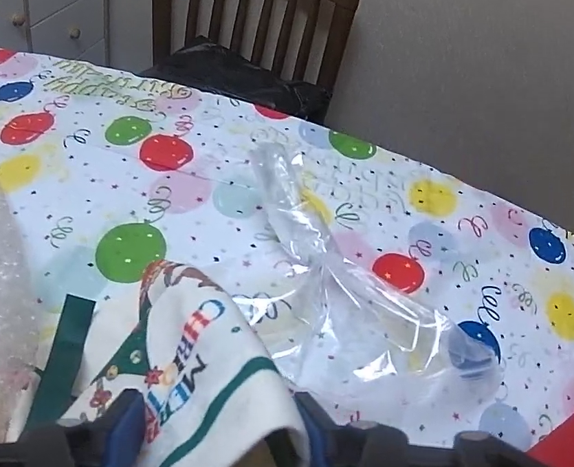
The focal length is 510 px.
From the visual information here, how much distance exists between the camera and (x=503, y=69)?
0.981 metres

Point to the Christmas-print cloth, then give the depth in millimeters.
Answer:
[202,364], 137 millimeters

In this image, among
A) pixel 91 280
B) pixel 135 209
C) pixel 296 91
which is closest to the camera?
pixel 91 280

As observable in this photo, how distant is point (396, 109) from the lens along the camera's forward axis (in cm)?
110.8

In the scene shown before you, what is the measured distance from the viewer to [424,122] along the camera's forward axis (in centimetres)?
111.1

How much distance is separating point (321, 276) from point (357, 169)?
5.02 inches

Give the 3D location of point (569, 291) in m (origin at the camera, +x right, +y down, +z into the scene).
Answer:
(0.226, 0.040, 0.360)

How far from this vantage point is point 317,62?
1003mm

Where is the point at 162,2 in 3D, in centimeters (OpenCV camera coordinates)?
(-25.5, -51.1, 101.7)

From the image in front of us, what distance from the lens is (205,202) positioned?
0.350m

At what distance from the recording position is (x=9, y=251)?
285mm

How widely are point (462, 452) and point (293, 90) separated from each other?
3.120 ft

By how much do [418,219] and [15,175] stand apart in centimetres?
30.4

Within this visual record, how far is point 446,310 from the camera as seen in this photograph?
321 millimetres

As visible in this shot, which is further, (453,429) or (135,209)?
(135,209)

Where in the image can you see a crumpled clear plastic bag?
(360, 309)

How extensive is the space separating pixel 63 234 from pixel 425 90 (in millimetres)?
932

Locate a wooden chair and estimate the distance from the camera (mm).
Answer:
[258,7], 1012 mm

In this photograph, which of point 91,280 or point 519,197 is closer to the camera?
point 91,280

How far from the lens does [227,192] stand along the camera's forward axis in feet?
1.189
